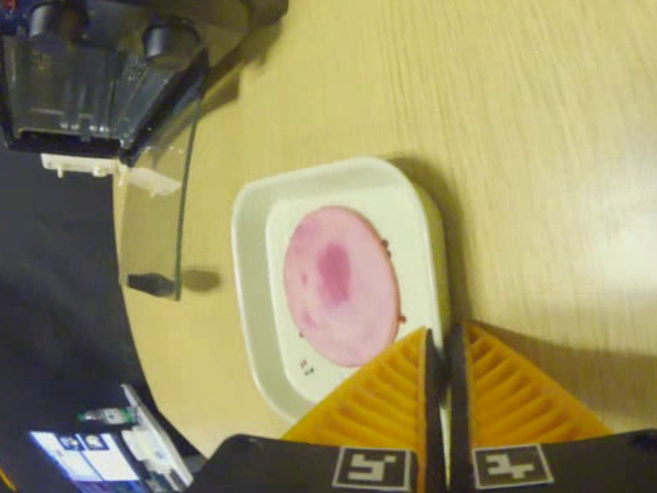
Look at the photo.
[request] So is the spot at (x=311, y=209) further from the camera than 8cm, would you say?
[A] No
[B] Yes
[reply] [B] Yes
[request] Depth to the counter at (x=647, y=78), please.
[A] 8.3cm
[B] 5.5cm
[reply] [A] 8.3cm
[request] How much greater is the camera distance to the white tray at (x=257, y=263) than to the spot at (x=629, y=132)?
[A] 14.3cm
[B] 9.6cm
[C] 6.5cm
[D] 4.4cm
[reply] [A] 14.3cm
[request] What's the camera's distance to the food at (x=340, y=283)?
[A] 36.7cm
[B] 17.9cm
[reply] [B] 17.9cm
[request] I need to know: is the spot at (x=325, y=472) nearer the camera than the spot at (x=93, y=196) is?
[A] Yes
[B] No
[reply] [A] Yes
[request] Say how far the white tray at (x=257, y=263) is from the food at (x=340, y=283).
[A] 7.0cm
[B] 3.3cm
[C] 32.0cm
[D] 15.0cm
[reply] [A] 7.0cm
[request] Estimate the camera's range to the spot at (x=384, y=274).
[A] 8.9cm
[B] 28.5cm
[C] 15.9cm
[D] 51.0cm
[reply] [C] 15.9cm
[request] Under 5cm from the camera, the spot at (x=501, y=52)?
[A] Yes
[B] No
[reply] [B] No
